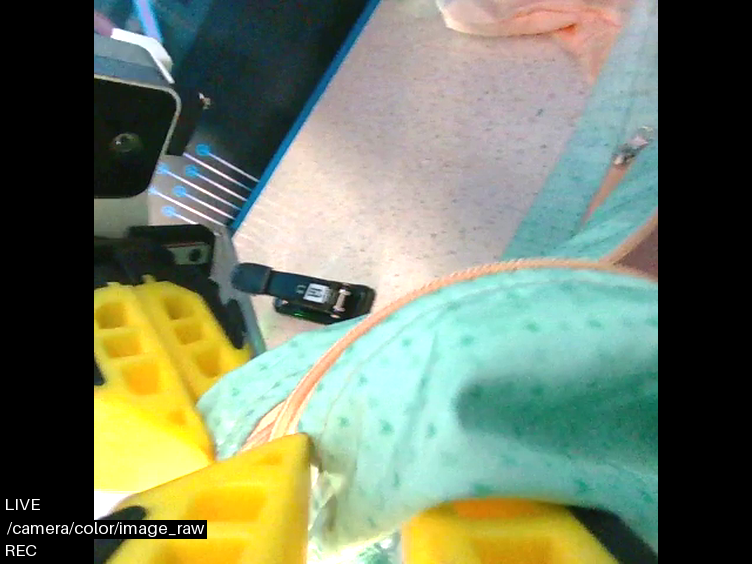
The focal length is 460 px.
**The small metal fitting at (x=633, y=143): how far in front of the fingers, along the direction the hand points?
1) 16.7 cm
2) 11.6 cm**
1)

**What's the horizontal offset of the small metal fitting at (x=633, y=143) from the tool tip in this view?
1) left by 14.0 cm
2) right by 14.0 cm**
2)

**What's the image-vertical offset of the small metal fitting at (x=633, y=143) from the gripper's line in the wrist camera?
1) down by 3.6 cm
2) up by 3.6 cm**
2)

